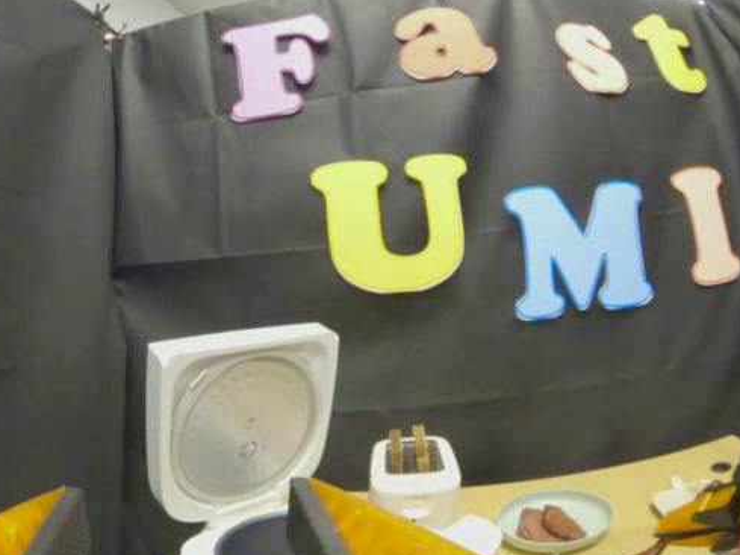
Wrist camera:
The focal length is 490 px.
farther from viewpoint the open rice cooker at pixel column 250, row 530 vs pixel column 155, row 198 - pixel column 155, row 198
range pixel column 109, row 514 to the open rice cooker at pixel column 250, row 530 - 74 cm
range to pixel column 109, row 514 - 99 cm
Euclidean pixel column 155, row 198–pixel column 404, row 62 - 80 cm
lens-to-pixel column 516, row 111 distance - 112 cm
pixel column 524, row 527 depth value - 73 cm
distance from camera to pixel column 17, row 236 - 83 cm
